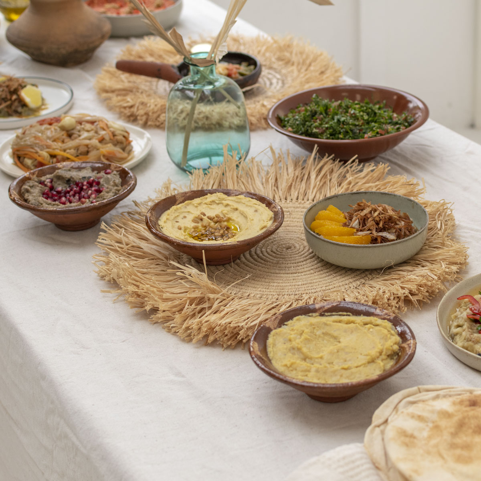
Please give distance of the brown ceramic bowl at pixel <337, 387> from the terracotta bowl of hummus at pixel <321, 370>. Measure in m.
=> They're about 0.04 m apart.
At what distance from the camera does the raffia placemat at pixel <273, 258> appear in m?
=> 1.27 m from the camera.
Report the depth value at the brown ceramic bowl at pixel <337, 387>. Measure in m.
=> Roughly 0.97 m from the viewpoint.
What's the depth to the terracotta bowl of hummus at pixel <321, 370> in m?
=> The depth is 1.00 m.
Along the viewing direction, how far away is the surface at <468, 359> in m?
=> Depth: 1.07 m.
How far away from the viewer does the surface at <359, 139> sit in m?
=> I'd estimate 1.47 m.
